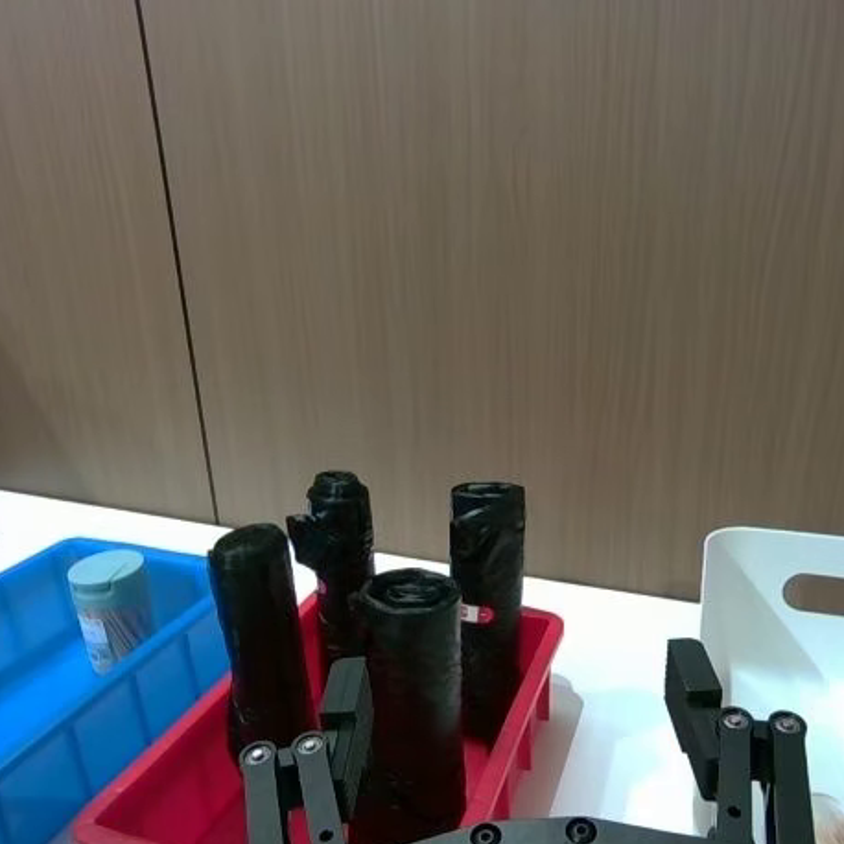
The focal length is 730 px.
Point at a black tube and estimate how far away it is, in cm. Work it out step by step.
Location: (269, 708)
Endpoints: (225, 643), (298, 635)
Size in pixels = √((298 - 225)² + (643 - 635)²) = 73 px
Real size ≈ 3.7 cm
Depth = focal length · real size / size in pixels = 730 · 3.7 / 73 = 37.0 cm
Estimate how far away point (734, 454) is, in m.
0.57
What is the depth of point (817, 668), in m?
0.50
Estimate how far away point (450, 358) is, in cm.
61.8
